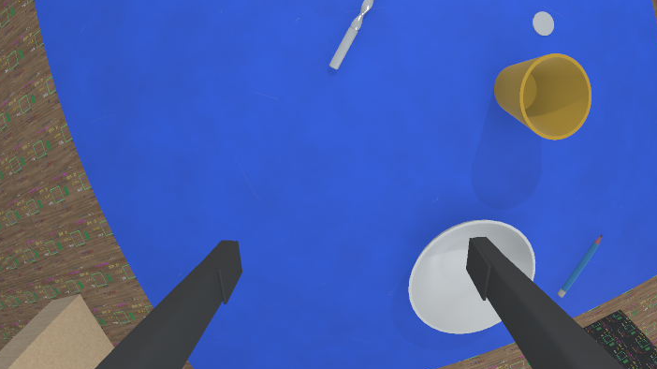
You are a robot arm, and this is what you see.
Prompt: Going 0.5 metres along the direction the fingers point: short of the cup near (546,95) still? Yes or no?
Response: no

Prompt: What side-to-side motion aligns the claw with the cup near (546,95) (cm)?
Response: 18.8 centimetres to the right

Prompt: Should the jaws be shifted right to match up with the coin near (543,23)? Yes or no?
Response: yes

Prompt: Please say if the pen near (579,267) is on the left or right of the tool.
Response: right

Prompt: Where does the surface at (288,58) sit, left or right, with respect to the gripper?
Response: left

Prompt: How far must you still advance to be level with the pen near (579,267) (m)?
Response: approximately 0.213 metres

